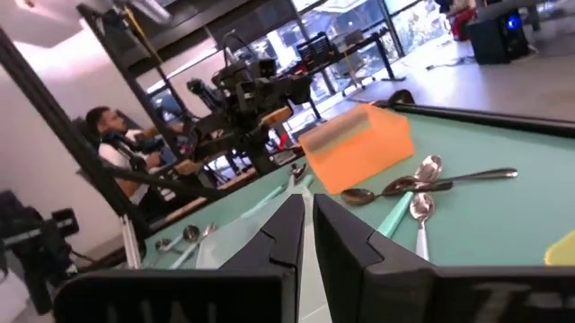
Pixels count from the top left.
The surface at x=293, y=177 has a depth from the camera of 700 mm.
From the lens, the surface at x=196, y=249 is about 624 mm away.
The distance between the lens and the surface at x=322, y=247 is 89 mm.
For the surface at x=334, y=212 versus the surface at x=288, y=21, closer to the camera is the surface at x=334, y=212.
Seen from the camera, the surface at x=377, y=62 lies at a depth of 4191 mm.
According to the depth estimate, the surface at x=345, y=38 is 4096 mm from the camera.
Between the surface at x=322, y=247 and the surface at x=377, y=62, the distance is 4550 mm.
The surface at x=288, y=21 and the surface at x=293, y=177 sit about 3752 mm from each other.
